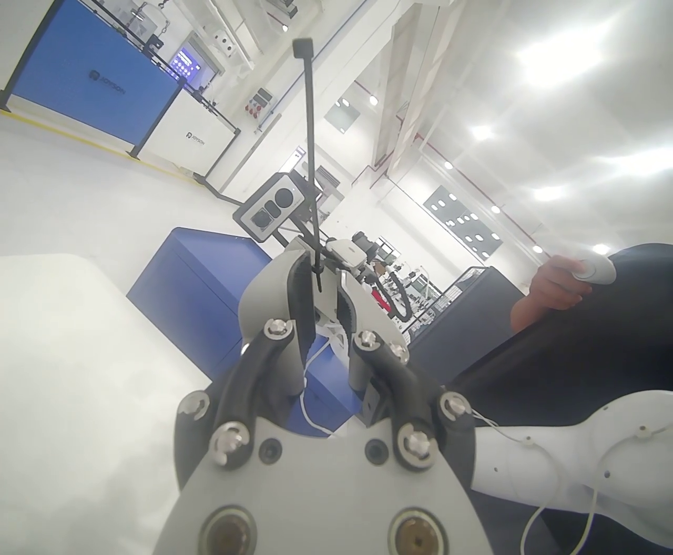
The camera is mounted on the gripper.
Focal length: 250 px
Roughly how far is the surface at [133, 136] from the surface at [154, 143] in the actual scene in cm? No need to be exact.
31 centimeters
Tell me the distance from the viewpoint to the surface at [173, 420]. I need it in cm. No need to be exact.
42 centimeters
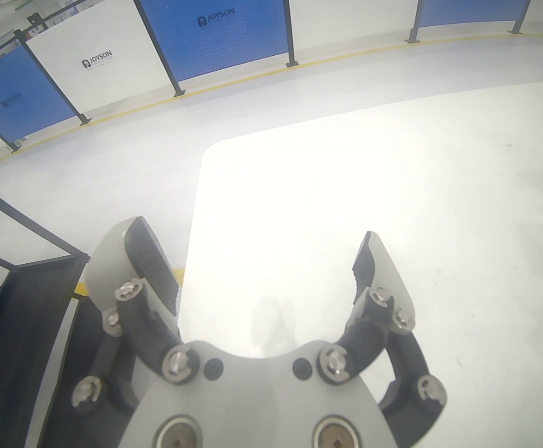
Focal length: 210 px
Roughly how far is the surface at [258, 25] from the surface at [185, 240] in the actual scene in cm? No need to be exact.
244 centimeters
Tell me the distance from the viewpoint to the surface at [415, 405]. I need it in cm. No need to be exact.
6 centimeters
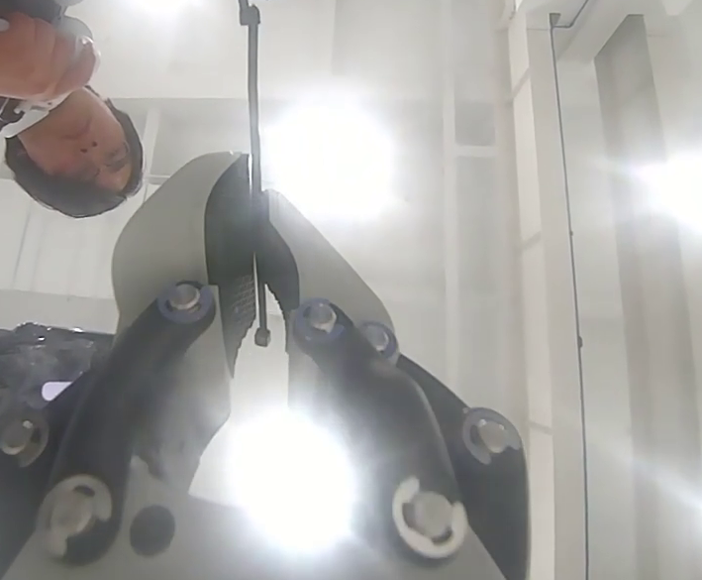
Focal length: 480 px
Roughly how far is the surface at [415, 154] from the surface at [22, 507] in the actual scene in cm? No need to be exact.
534 centimeters
Tell me the distance from the viewpoint to the surface at [625, 221]. I need it in cm. No need to be exact.
491 centimeters
